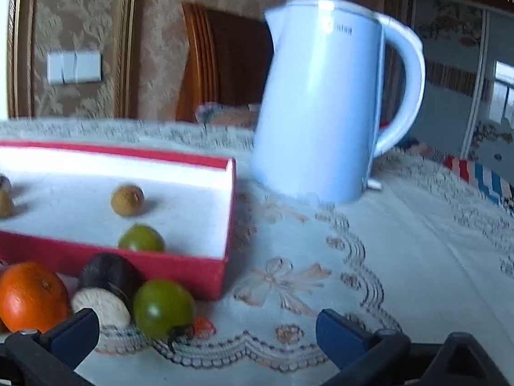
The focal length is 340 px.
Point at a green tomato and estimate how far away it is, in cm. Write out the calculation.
Location: (165, 305)
Opposite edges: (136, 326), (187, 290)
Size in pixels = √((187 - 136)² + (326 - 290)²) = 62 px
Actual size ≈ 3.3 cm
Depth = focal length × actual size / size in pixels = 340 × 3.3 / 62 = 18.1 cm
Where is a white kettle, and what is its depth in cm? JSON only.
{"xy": [317, 140], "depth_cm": 35.5}
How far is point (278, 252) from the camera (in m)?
0.27
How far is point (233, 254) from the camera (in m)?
0.27
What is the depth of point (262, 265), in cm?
25.7
